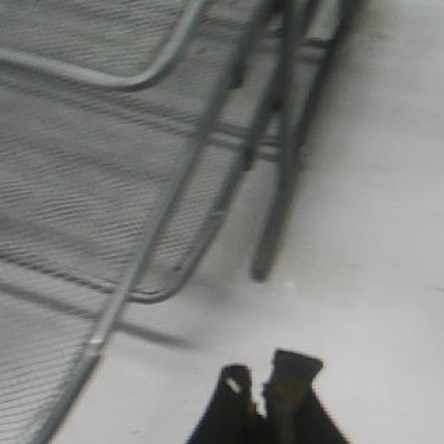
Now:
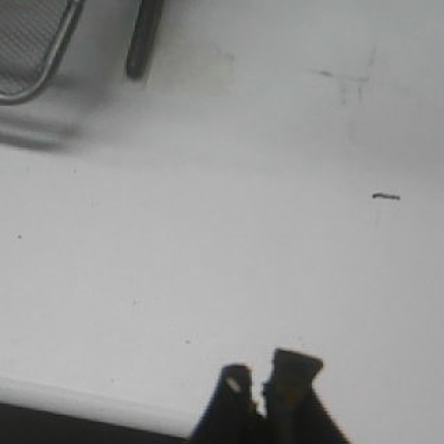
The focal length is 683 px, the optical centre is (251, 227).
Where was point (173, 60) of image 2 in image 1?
[297, 266]
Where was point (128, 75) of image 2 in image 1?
[252, 277]
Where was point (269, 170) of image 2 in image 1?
[390, 388]
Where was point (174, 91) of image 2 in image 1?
[297, 296]
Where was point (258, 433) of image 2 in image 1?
on the gripper
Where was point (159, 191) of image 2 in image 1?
hidden
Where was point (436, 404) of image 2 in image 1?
out of view
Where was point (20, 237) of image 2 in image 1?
[133, 434]
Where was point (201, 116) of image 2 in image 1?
[322, 324]
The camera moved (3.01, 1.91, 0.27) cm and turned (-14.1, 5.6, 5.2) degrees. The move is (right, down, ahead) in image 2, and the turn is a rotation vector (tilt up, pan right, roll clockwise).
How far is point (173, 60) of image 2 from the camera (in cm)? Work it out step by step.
Same point in image 1: (297, 266)
Lens distortion: small
With the camera's turn undone = (297, 266) rotated by (14.1, -5.6, -5.2) degrees = (226, 95)
Parallax in x = 226 - 173 = 53 px
Pixels from centre = 226 - 251 = -25 px
Depth = (focal length × move right - pixels from centre × move ahead) / parallax = (683 × 3.01 - (-25) × 0.27) / 53 = (2055.83 - (-6.75)) / 53 = 2062.58 / 53 = 38.9 cm
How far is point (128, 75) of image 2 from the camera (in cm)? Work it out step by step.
Same point in image 1: (252, 277)
Lens distortion: small
With the camera's turn undone = (252, 277) rotated by (14.1, -5.6, -5.2) degrees = (181, 110)
Parallax in x = 181 - 128 = 53 px
Pixels from centre = 181 - 251 = -70 px
Depth = (focal length × move right - pixels from centre × move ahead) / parallax = (683 × 3.01 - (-70) × 0.27) / 53 = (2055.83 - (-18.9)) / 53 = 2074.73 / 53 = 39.1 cm
